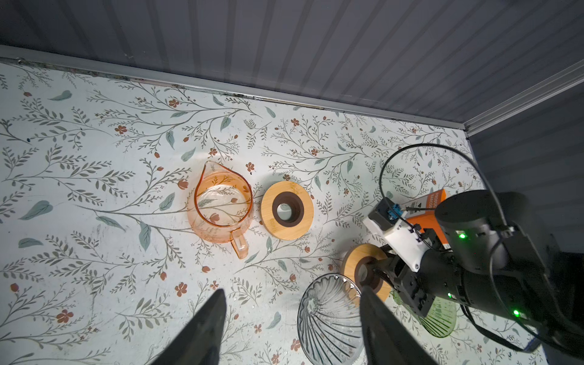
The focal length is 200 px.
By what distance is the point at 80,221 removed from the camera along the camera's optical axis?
0.284 m

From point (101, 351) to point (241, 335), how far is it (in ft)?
0.564

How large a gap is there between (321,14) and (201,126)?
27.5cm

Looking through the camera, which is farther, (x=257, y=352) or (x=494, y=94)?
(x=494, y=94)

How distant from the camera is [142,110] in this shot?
1.160ft

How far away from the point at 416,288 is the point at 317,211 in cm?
19.6

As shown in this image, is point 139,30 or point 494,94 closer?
point 139,30

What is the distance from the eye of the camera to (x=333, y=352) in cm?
28.3

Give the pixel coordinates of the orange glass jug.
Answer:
(221, 205)

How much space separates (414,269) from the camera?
27.7cm

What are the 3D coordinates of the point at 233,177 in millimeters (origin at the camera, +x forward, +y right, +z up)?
(325, -93, 8)

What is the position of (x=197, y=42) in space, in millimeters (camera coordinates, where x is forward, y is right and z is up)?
(364, -167, 233)

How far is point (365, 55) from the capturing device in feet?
1.392

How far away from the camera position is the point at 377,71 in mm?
468

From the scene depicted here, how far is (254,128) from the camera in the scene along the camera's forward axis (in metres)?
0.418

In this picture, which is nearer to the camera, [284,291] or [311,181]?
[284,291]

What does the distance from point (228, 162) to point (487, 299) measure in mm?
393

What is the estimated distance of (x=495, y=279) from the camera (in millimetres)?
209
